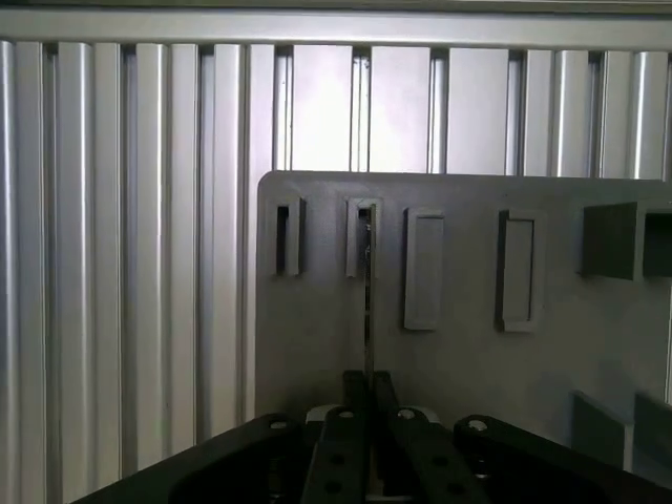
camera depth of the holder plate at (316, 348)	21 centimetres
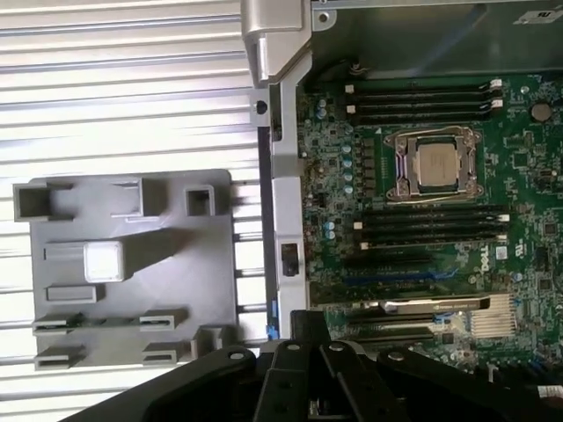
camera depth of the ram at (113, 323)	37 centimetres
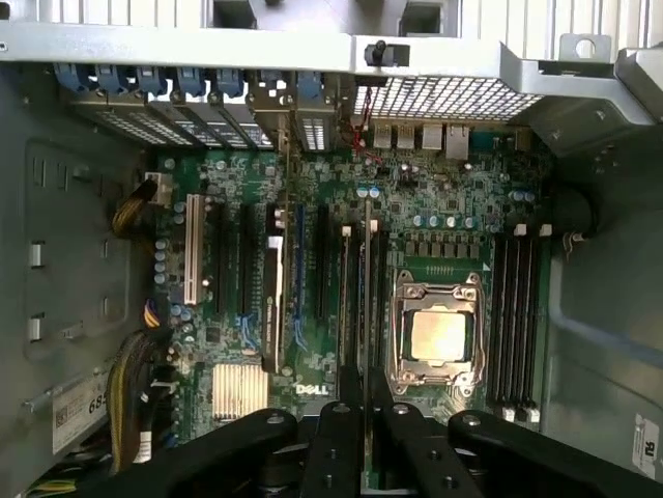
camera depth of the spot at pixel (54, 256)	22 centimetres
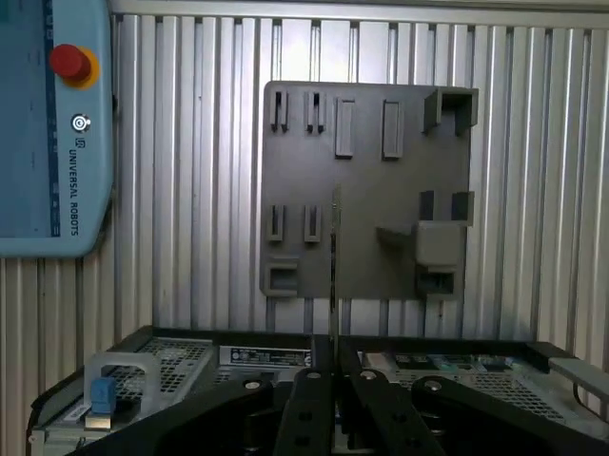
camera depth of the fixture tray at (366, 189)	38 centimetres
